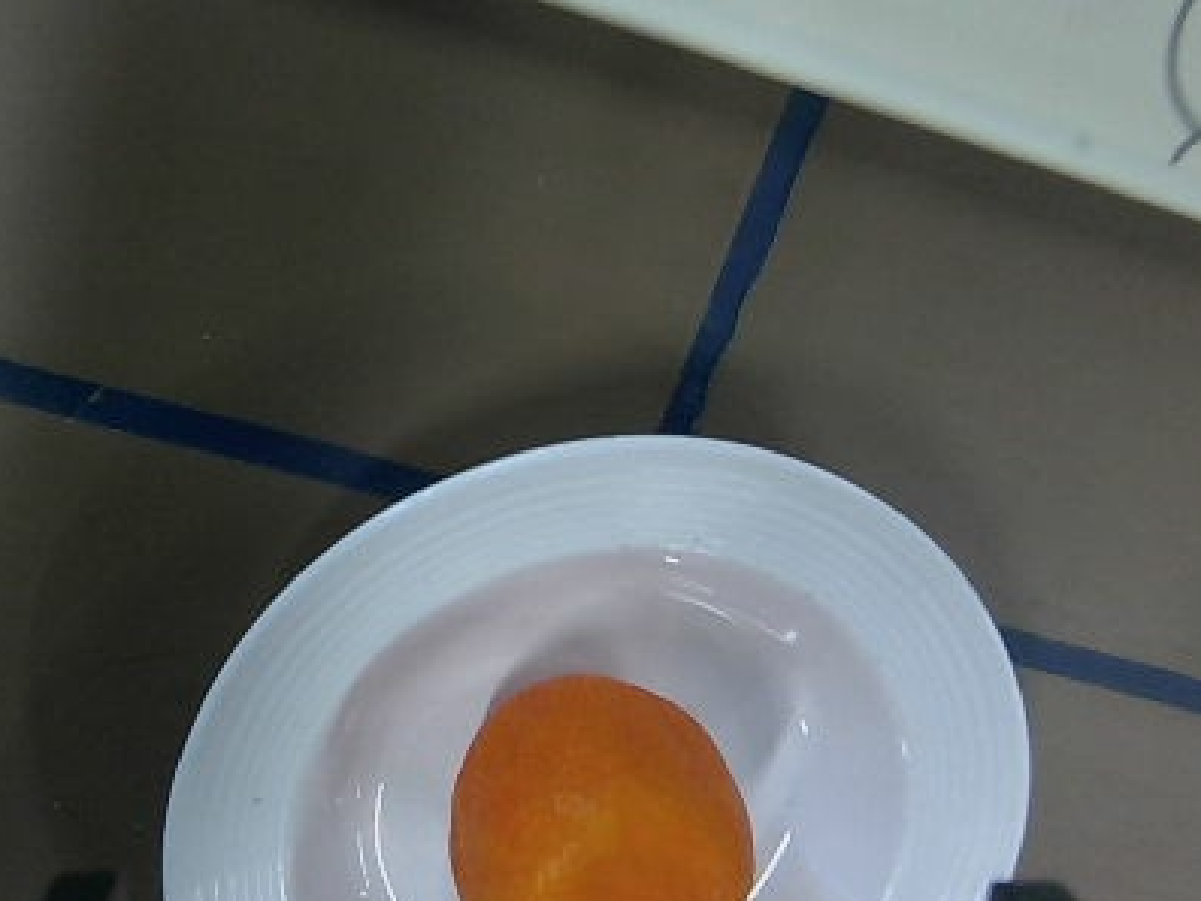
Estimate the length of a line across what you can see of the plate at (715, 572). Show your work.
Real span ≈ 22.0 cm
Edge pixels: (173, 798), (1024, 798)
Span in the image = 1024 − 173 = 851 px
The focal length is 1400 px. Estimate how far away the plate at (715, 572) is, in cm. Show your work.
Depth = focal length × real span / span in the image = 1400 × 22.0 / 851 = 36.2 cm
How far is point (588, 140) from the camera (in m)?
0.330
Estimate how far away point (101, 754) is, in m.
0.364
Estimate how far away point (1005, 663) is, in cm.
35.4
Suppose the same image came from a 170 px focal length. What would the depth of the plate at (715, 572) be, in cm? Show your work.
Depth = focal length × real span / span in the image = 170 × 22.0 / 851 = 4.4 cm
